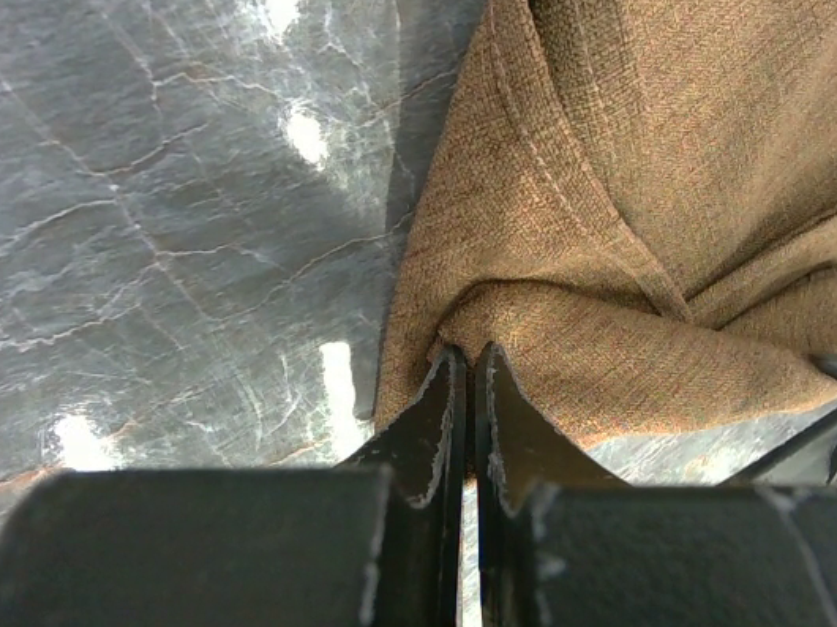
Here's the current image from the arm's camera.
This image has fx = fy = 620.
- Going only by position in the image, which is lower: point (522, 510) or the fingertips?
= point (522, 510)
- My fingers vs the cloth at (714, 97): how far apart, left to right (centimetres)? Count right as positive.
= 6.5
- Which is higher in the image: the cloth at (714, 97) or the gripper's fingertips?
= the cloth at (714, 97)
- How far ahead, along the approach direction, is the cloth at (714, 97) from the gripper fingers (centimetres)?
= 6.2
